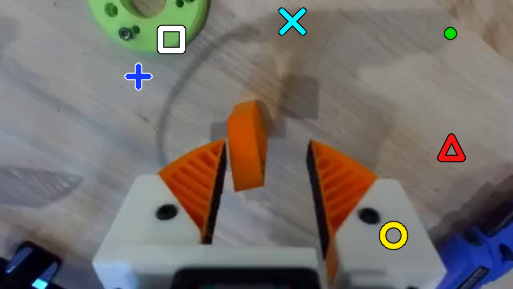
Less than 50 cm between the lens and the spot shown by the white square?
yes
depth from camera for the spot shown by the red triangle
26.2 cm
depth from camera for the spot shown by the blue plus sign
25.5 cm
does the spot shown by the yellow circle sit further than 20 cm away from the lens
no
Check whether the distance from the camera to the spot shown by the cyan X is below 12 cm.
no
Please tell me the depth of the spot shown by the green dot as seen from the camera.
23.3 cm
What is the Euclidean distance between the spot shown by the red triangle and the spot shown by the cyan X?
17.9 cm
